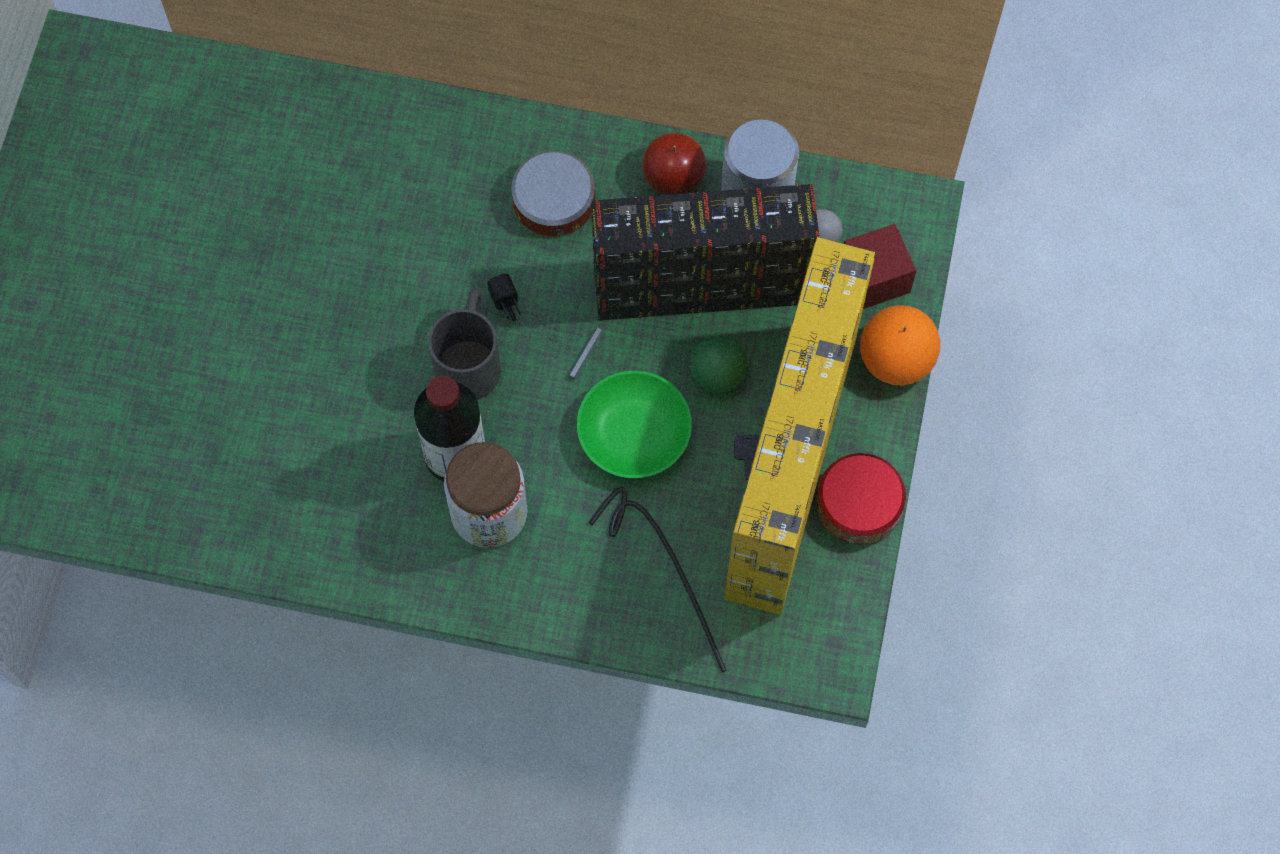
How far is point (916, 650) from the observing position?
2894 mm

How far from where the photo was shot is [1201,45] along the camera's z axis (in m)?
3.199

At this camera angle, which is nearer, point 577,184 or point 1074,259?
point 577,184

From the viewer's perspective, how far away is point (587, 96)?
2.925m

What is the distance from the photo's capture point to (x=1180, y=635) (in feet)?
9.523

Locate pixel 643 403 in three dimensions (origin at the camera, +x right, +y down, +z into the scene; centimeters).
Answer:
(0.3, -2.3, 232.2)

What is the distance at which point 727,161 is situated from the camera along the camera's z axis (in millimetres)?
2303

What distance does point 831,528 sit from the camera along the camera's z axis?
2.262m

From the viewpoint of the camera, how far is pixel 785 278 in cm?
229.9

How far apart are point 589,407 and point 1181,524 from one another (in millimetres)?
991

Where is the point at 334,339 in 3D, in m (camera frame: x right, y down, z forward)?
(-0.308, -0.088, 2.350)

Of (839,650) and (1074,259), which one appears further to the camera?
(1074,259)

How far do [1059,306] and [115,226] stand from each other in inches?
50.29

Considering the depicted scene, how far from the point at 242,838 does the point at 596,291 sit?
35.44 inches

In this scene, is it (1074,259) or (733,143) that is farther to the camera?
(1074,259)

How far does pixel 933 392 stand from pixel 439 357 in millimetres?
895

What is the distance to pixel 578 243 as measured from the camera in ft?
7.836
